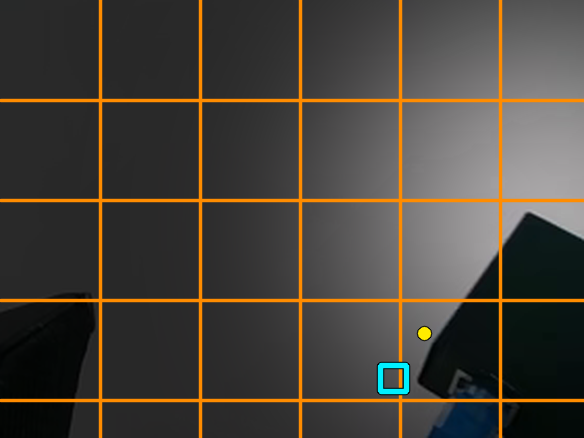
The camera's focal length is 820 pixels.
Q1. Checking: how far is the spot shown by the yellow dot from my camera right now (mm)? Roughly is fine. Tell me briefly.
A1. Estimated at 190 millimeters.

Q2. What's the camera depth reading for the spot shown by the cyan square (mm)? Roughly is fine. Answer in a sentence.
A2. It's about 181 millimeters away.

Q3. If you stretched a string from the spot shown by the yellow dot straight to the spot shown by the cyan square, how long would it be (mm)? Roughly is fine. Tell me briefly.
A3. 15 millimeters or so.

